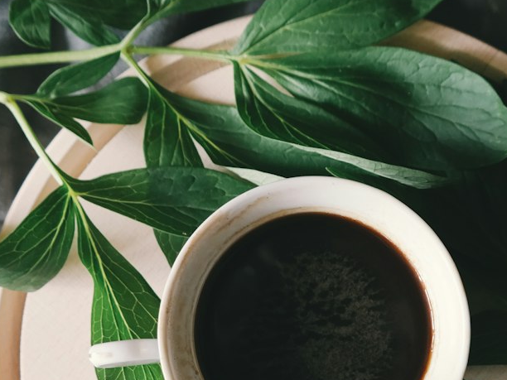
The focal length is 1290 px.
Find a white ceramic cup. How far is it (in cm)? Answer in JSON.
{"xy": [184, 329], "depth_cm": 36.8}
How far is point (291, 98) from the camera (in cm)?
38.6
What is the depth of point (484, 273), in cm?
39.2
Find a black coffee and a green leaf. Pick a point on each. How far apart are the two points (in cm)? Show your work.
Black coffee: pixel (312, 331), depth: about 38.8 cm
Green leaf: pixel (253, 147), depth: about 38.7 cm
Difference across the image: about 5.8 cm
Depth difference = 38.8 - 38.7 = 0.1 cm
Straight-line distance = sqrt(difference across the image^2 + depth difference^2) = sqrt(5.8^2 + 0.1^2) = 5.8 cm
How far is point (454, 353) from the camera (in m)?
0.352
